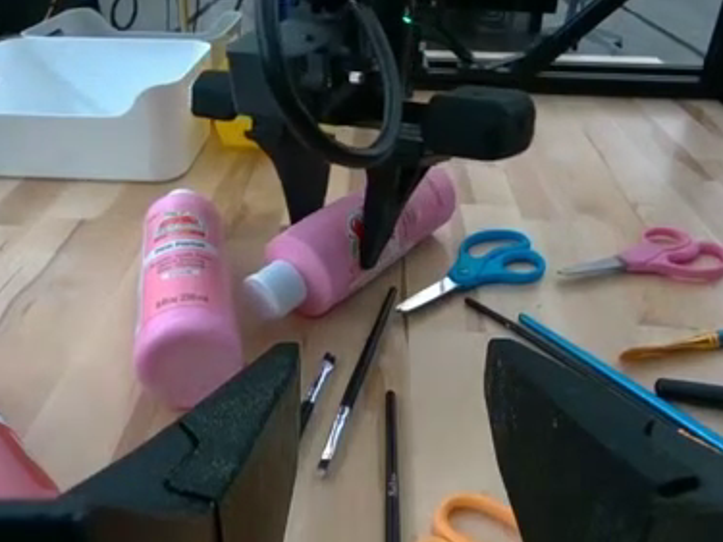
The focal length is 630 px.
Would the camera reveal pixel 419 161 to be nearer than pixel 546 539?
No

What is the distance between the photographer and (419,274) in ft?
1.318

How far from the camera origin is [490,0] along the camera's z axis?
1095 millimetres

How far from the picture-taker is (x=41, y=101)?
57.4 cm

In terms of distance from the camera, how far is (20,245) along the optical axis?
1.370ft

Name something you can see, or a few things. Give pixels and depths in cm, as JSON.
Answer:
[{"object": "blue scissors", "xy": [490, 265], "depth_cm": 40.1}]

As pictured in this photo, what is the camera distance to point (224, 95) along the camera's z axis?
1.108 feet

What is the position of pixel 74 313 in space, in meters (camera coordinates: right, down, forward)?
(-0.168, 0.025, 0.358)

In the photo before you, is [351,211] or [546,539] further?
[351,211]

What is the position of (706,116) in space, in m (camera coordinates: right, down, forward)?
(0.368, -0.165, 0.672)

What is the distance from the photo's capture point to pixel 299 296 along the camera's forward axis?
1.112 feet

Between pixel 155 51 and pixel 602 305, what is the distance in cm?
44.7

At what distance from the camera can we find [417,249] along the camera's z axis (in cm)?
42.6

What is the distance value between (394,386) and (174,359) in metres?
0.110

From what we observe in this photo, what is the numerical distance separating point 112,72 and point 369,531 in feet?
1.656

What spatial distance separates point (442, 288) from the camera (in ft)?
1.246

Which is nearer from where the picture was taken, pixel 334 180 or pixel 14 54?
pixel 334 180

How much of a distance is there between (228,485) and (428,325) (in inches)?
11.88
